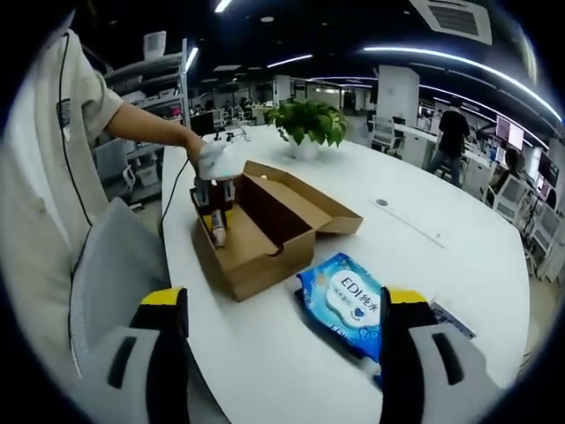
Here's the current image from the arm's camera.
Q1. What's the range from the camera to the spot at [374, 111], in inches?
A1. about 187.3 inches

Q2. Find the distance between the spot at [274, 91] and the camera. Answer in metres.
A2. about 5.693 metres

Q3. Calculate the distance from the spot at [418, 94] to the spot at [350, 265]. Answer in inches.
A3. about 249.3 inches

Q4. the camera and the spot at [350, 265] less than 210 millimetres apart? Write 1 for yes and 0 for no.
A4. 0

